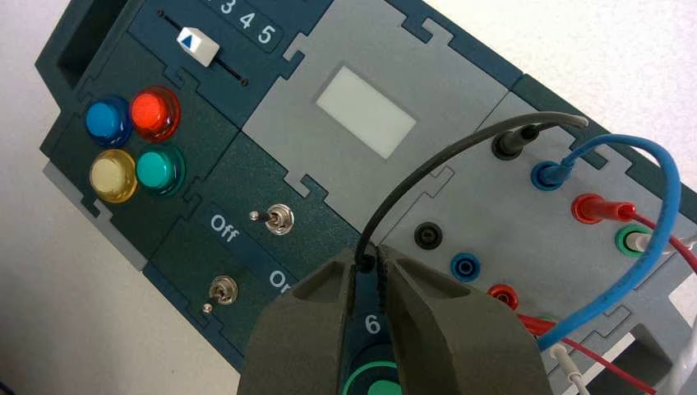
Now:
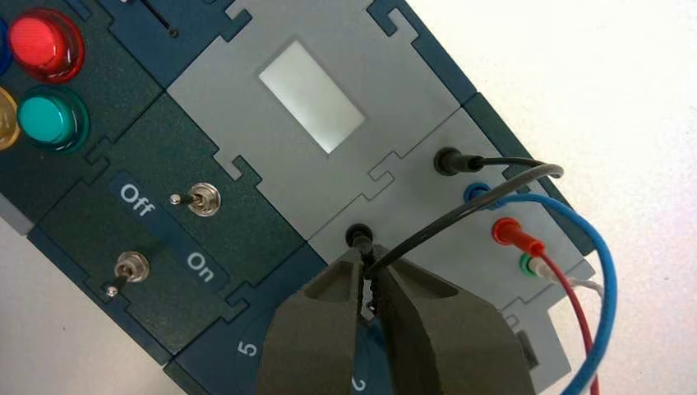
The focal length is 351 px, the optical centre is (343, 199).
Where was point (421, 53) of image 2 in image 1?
[459, 51]
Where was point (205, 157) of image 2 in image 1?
[277, 181]
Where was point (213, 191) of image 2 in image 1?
[286, 210]
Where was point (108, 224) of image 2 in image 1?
[203, 252]
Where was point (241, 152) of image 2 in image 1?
[307, 171]
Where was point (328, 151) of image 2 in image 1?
[385, 156]
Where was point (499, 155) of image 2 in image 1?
[561, 129]
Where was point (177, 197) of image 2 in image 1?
[255, 214]
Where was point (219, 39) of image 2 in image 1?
[279, 79]
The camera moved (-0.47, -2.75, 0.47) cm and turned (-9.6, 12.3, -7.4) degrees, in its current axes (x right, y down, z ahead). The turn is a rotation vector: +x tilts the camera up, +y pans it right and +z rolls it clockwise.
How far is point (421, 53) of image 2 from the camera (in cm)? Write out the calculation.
Same point in image 1: (459, 51)
Lens distortion: small
Without the rotation = (459, 51) rotated by (9.6, -12.3, 7.4) degrees = (408, -1)
Shift in y = -1 − 53 = -54 px
Pixels from centre = -1 − 199 = -200 px
Depth = (focal length × move down − pixels from centre × move ahead) ÷ shift = (351 × (-2.75) − (-200) × 0.47) ÷ (-54) = (-965.25 − (-94)) ÷ (-54) = -871.25 ÷ (-54) = 16.1 cm
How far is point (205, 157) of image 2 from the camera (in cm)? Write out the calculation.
Same point in image 1: (277, 181)
Lens distortion: small
Without the rotation = (277, 181) rotated by (9.6, -12.3, 7.4) degrees = (199, 103)
Shift in y = 103 − 157 = -54 px
Pixels from centre = 103 − 199 = -96 px
Depth = (focal length × move down − pixels from centre × move ahead) ÷ shift = (351 × (-2.75) − (-96) × 0.47) ÷ (-54) = (-965.25 − (-45.12)) ÷ (-54) = -920.13 ÷ (-54) = 17.0 cm
